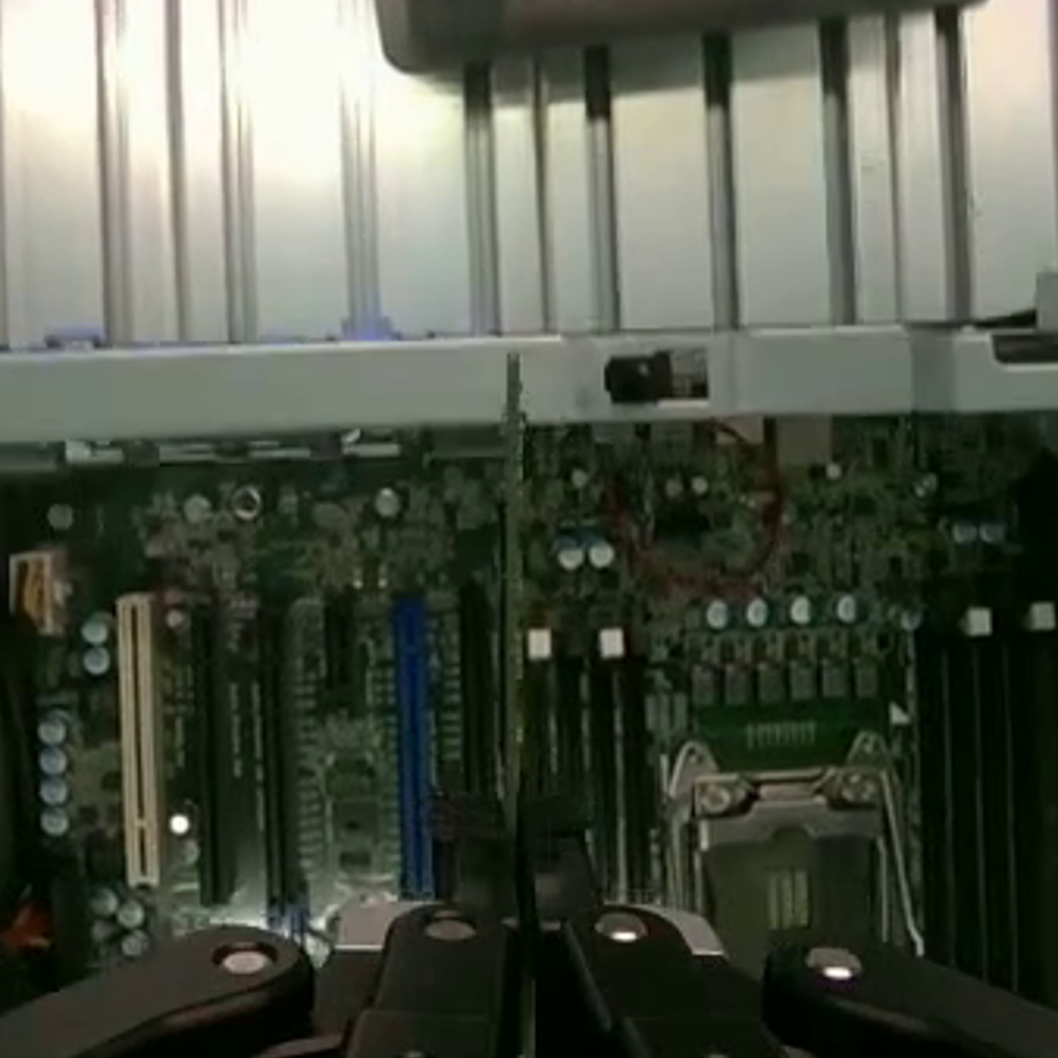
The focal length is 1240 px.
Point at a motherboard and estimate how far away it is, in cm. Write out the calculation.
Pixel: (289, 652)
Opposite edges: (32, 702), (911, 685)
Size in pixels = sqrt((911 - 32)**2 + (702 - 685)**2) = 879 px
Real size ~ 27.7 cm
Depth = focal length * real size / size in pixels = 1240 * 27.7 / 879 = 39.1 cm
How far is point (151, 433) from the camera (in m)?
0.23
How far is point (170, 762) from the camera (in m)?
0.38
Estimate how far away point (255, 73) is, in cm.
40.3
